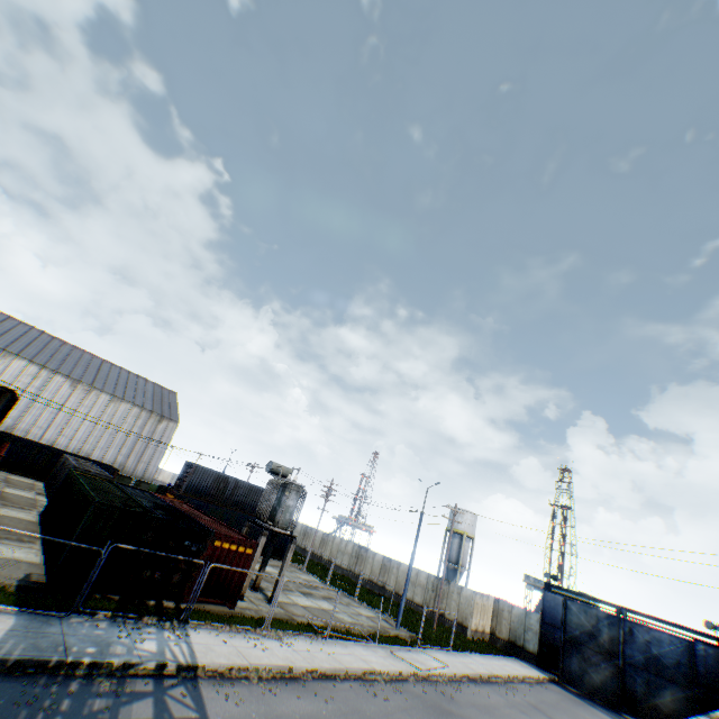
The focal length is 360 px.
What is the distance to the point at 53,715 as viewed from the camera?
7.62 metres

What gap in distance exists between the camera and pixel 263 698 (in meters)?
11.0

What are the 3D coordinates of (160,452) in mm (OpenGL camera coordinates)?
(-30109, -13994, -54281)

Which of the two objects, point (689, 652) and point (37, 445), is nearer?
point (689, 652)

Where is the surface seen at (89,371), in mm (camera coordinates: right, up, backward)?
(-40537, -1770, -53938)

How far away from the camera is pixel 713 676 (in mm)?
22641

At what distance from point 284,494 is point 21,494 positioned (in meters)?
20.4

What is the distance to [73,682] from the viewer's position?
8.82 m

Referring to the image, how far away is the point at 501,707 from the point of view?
17.4m

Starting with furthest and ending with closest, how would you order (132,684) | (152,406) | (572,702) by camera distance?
(152,406)
(572,702)
(132,684)

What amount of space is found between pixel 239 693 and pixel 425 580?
28.6 meters

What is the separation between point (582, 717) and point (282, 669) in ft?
62.5

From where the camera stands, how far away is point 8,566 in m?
13.5

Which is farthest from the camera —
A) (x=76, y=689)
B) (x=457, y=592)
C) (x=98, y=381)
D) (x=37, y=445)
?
(x=98, y=381)

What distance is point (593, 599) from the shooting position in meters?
28.7

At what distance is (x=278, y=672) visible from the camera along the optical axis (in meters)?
12.9

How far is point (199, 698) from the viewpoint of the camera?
9922mm

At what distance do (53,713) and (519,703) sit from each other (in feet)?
69.9

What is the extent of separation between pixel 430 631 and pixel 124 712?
81.7ft

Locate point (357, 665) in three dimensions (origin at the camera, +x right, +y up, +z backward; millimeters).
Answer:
(-74, -13366, -15695)

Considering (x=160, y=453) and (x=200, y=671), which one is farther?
(x=160, y=453)

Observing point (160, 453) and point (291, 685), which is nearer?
point (291, 685)

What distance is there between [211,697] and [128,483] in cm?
4965
